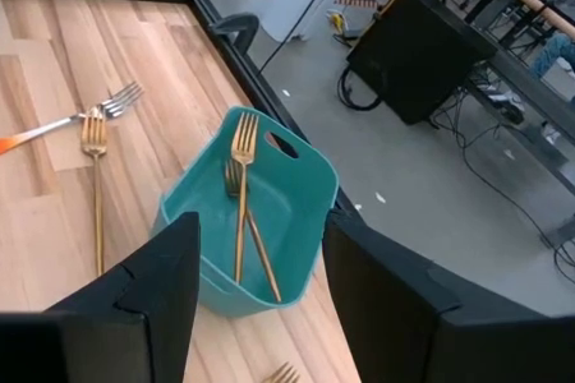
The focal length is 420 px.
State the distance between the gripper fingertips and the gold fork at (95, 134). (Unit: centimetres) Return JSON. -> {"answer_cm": 38.7}
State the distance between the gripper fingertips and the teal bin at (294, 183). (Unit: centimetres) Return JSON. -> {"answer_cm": 38.8}
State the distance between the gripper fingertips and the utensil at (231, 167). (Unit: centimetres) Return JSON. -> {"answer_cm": 35.7}
